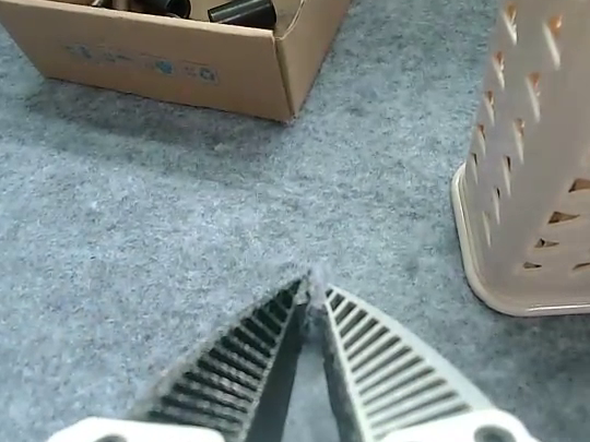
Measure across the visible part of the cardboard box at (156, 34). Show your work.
Physical span: about 16.3 cm
Endpoints: (10, 34), (334, 34)
Span in the image = 334 - 10 = 324 px
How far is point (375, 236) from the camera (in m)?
0.204
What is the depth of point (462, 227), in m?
0.194
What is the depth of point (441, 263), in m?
0.195
